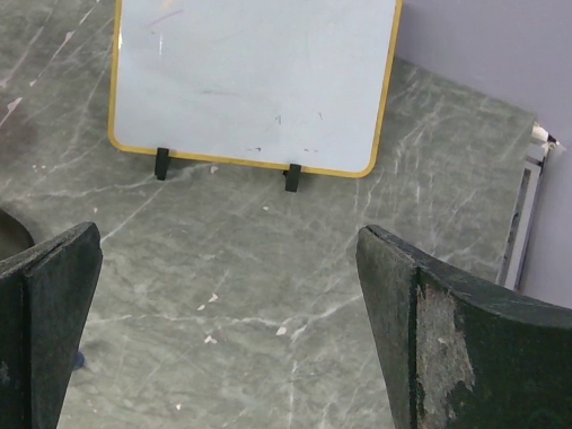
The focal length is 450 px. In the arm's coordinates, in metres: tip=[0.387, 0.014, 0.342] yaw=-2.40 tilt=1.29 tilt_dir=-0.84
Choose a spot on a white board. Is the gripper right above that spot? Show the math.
White board: pixel (251, 63)
Where the gripper would land: (230, 322)
Error right in the image ≈ 0.016 m
Error up in the image ≈ 0.258 m
Image right, in the arm's axes = (cos(yaw), sin(yaw)) = (cos(-2.40), sin(-2.40)) = (-0.737, -0.675)
Image up, in the arm's axes = (-sin(yaw), cos(yaw)) = (0.675, -0.737)
Move = error right × image right + error up × image up = 0.016 × (-0.737, -0.675) + 0.258 × (0.675, -0.737) = (0.162, -0.201) m
Target = tip + move = (0.387, 0.014) + (0.162, -0.201) = (0.549, -0.187) m
Length of the move = √(0.162² + (-0.201)²) = 0.258 m
Lined up (within 0.02 m)? 0.258 ≥ 0.02, so no
